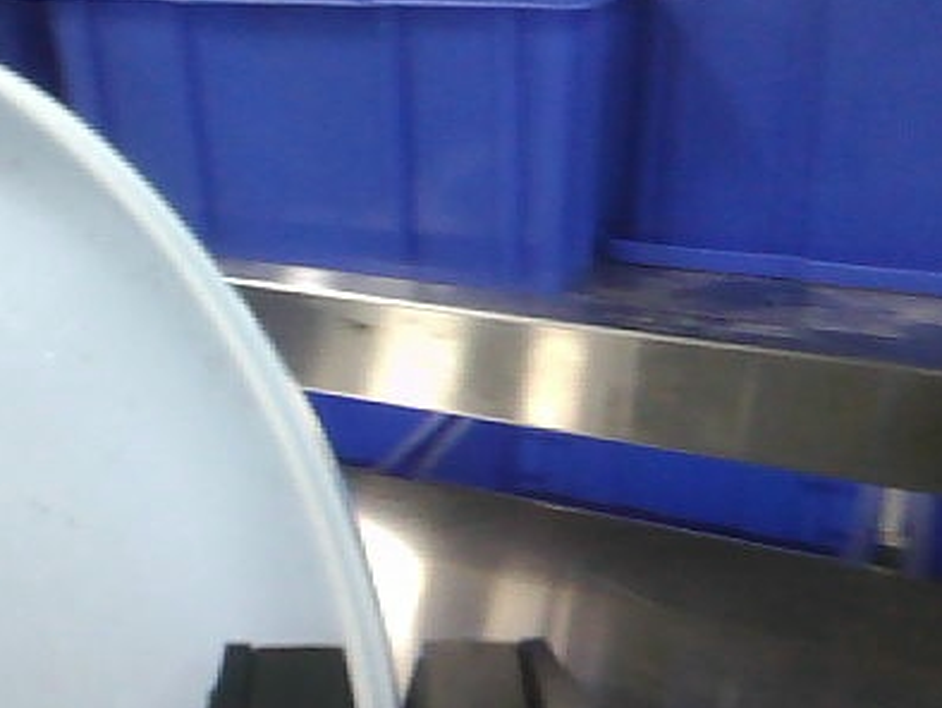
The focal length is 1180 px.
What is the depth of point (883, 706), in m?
0.522
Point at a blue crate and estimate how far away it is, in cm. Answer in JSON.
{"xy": [414, 127], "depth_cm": 64.6}
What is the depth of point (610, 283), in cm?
65.1
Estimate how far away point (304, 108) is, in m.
0.668
